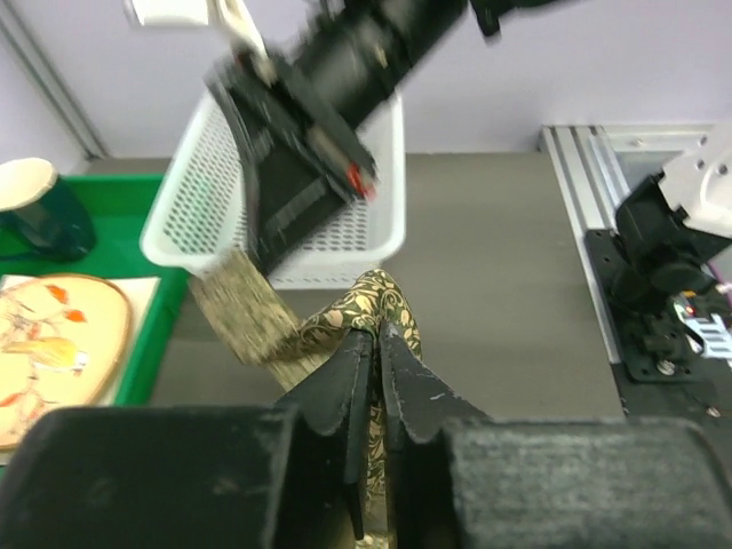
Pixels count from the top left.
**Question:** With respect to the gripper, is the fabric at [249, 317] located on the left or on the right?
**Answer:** Left.

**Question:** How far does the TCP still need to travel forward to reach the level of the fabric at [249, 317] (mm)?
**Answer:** 57 mm.

